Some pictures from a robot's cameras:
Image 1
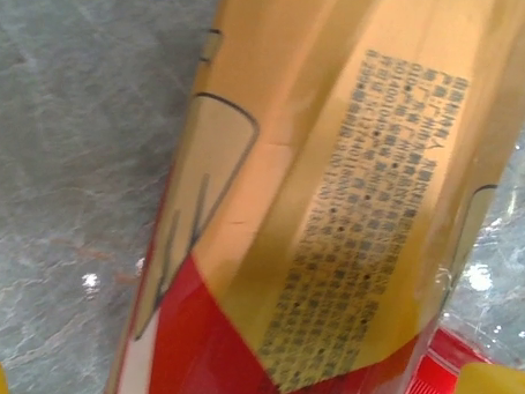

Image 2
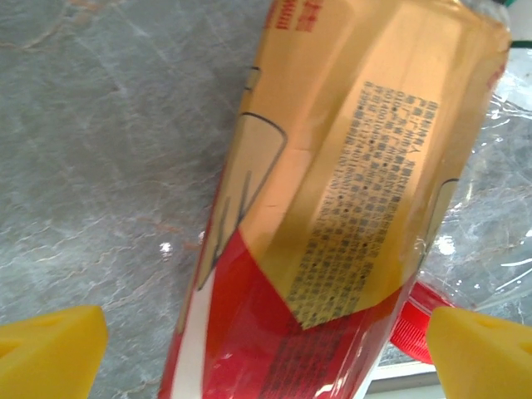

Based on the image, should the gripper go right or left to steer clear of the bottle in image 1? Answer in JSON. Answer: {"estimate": "left"}
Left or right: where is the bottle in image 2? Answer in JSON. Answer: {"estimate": "right"}
